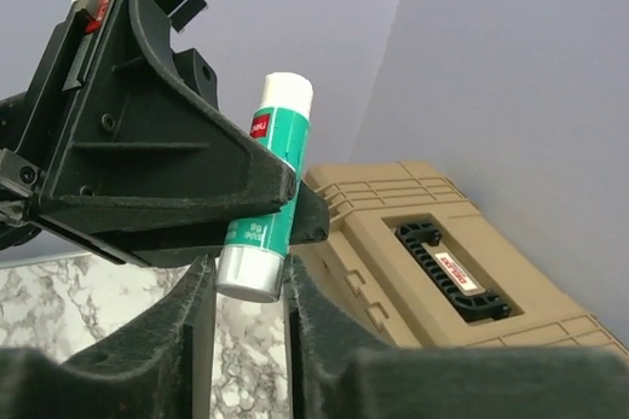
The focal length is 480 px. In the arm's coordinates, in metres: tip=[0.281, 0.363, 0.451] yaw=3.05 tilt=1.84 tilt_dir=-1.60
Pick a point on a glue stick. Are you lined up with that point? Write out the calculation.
Glue stick: at (254, 252)
Where the gripper would land if lowered straight down: (254, 267)
Error right in the image ≈ -0.002 m
Error up in the image ≈ -0.008 m, ignoring height (the point only appears above the landing spot because of the viewpoint)
Image right, in the arm's axes = (cos(yaw), sin(yaw)) = (cos(3.05), sin(3.05)) = (-0.996, 0.091)
Image up, in the arm's axes = (-sin(yaw), cos(yaw)) = (-0.091, -0.996)
Move = error right × image right + error up × image up = -0.002 × (-0.996, 0.091) + (-0.008) × (-0.091, -0.996) = (0.003, 0.008) m
New position = tip + move = (0.281, 0.363) + (0.003, 0.008) = (0.284, 0.371) m
Distance to move = √(0.003² + 0.008²) = 0.009 m
Lined up (within 0.02 m)? 0.009 < 0.02, so yes
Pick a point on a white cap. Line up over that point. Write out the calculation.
White cap: at (287, 89)
Where the gripper would land if lowered straight down: (254, 267)
Error right in the image ≈ 0.001 m
Error up in the image ≈ 0.037 m
Image right, in the arm's axes = (cos(yaw), sin(yaw)) = (cos(3.05), sin(3.05)) = (-0.996, 0.091)
Image up, in the arm's axes = (-sin(yaw), cos(yaw)) = (-0.091, -0.996)
Move = error right × image right + error up × image up = 0.001 × (-0.996, 0.091) + 0.037 × (-0.091, -0.996) = (-0.004, -0.037) m
New position = tip + move = (0.281, 0.363) + (-0.004, -0.037) = (0.277, 0.326) m
Distance to move = √((-0.004)² + (-0.037)²) = 0.037 m
Lined up to begin with (within 0.02 m)? 0.037 ≥ 0.02, so no
